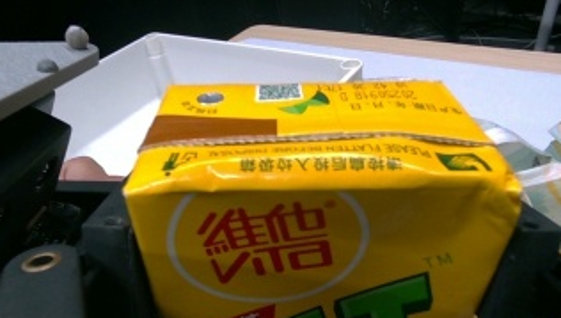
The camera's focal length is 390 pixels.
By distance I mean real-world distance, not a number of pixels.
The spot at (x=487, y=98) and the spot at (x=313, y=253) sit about 39.8 cm from each other.
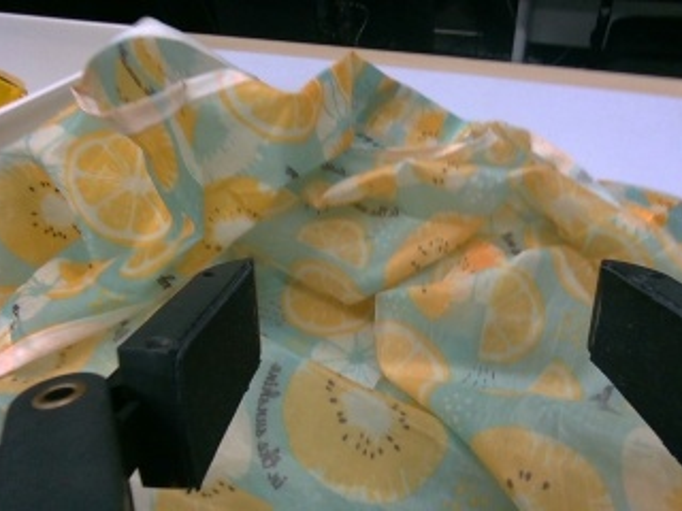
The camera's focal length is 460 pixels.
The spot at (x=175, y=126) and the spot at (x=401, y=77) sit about 31.8 cm from each other.
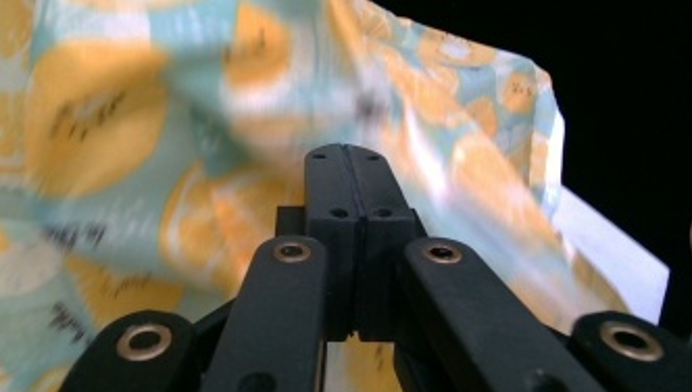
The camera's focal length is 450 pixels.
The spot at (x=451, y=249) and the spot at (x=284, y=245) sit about 2.8 cm from each other.
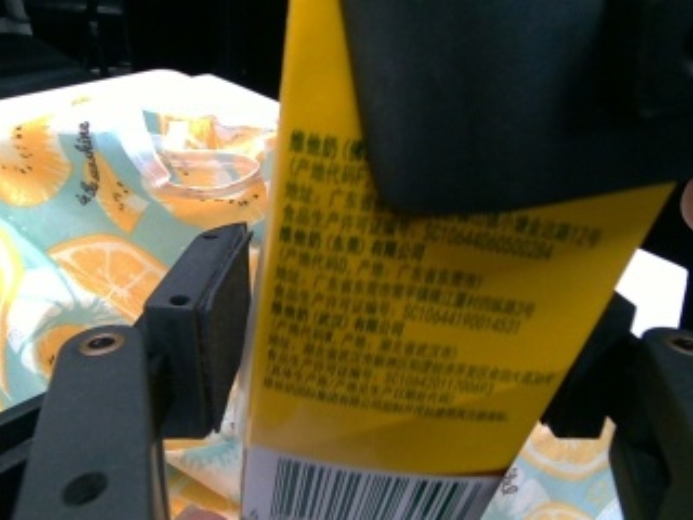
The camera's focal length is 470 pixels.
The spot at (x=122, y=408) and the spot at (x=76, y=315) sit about 7.6 cm from each other.
